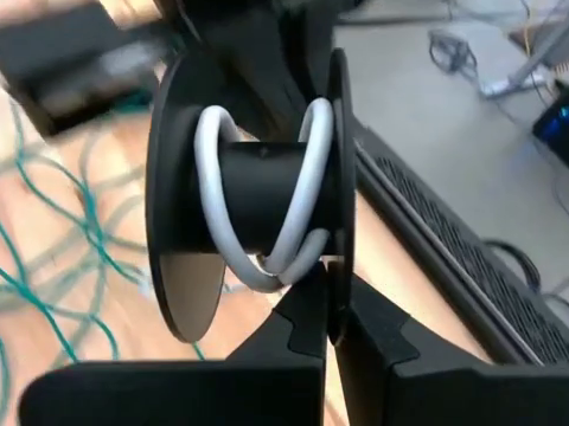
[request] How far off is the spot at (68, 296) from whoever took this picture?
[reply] 24.5 centimeters.
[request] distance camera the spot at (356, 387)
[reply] 7.6 centimeters.
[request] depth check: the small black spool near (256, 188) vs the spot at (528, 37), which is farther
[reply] The spot at (528, 37).
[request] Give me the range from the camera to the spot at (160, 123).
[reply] 8.4 centimeters.
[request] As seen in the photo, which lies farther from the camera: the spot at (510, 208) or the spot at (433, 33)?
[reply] The spot at (433, 33).
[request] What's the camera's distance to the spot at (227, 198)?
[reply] 9.5 centimeters.
